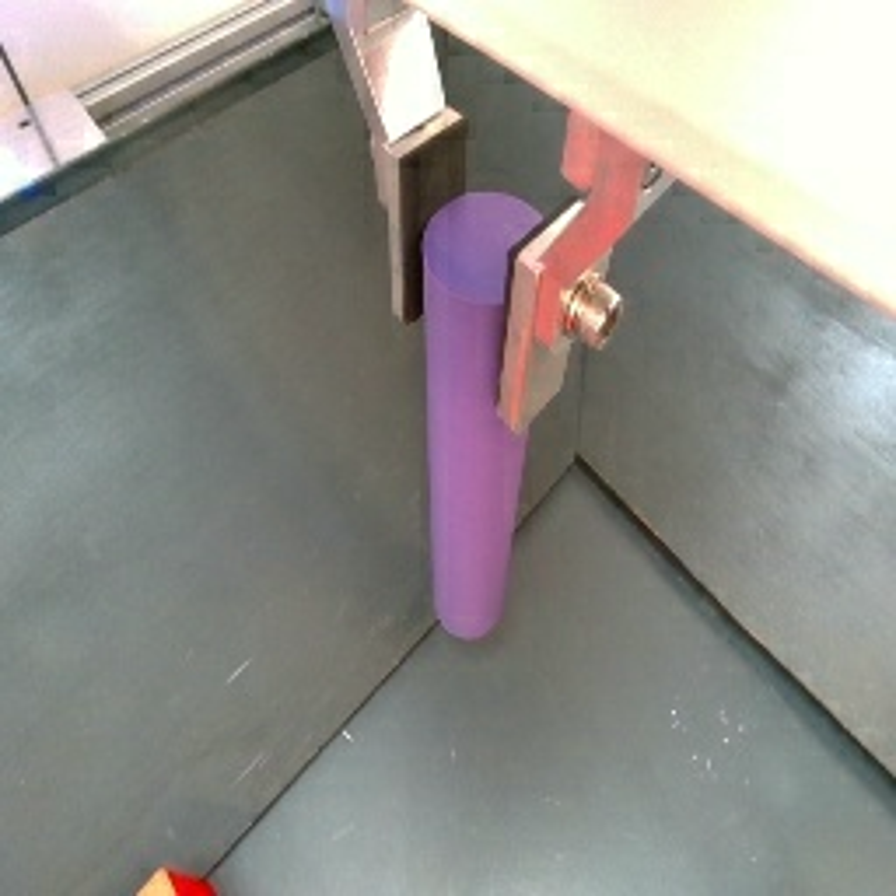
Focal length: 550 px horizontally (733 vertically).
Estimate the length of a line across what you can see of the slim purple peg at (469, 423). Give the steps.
True size ~ 15.5 cm
Opposite edges: (457, 634), (483, 194)
Size in pixels = sqrt((483 - 457)**2 + (634 - 194)**2) = 441 px
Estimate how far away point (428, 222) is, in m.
0.147
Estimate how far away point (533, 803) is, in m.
0.261
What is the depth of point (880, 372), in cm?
25.6
